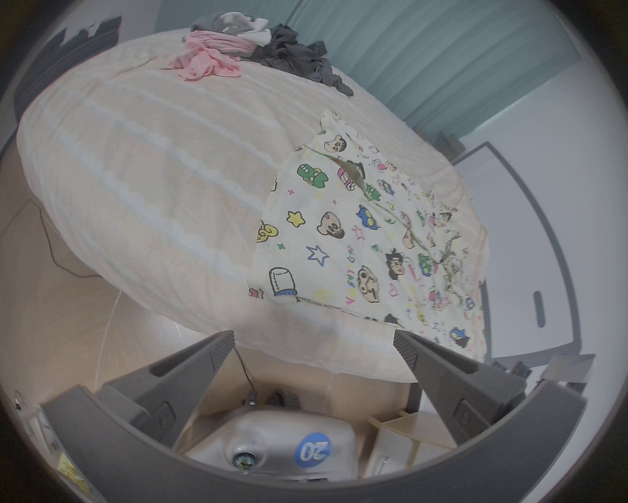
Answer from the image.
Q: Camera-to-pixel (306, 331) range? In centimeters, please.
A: Pixel (306, 331) sits 17.8 centimetres from the camera.
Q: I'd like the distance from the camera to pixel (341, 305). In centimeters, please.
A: Pixel (341, 305) lies at roughly 18.4 centimetres from the camera.
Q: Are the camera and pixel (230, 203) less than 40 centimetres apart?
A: yes
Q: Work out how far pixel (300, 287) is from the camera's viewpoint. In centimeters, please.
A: The estimated depth of pixel (300, 287) from the camera is 16.4 centimetres.
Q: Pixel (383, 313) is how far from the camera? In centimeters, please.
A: The camera's distance to pixel (383, 313) comes out to 21.2 centimetres.
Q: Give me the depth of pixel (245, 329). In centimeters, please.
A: Looking through the camera, pixel (245, 329) is about 16.5 centimetres away.
